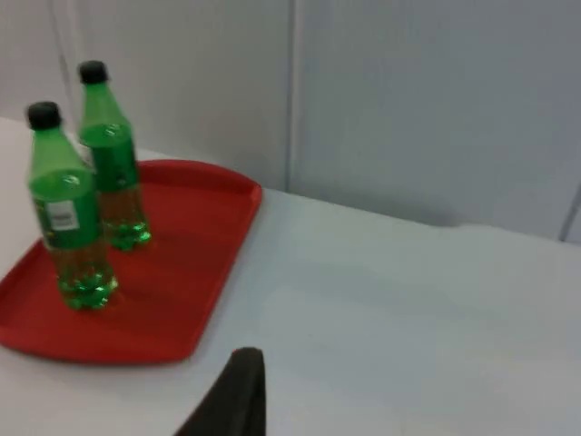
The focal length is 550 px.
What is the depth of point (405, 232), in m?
0.763
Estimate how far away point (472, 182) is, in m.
0.750
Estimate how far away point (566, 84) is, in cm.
62.8
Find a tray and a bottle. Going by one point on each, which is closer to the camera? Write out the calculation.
Tray: pixel (201, 206), depth ≈ 80.6 cm
Bottle: pixel (61, 183), depth ≈ 54.5 cm
Depths: 54.5 < 80.6
Closer to the camera: bottle
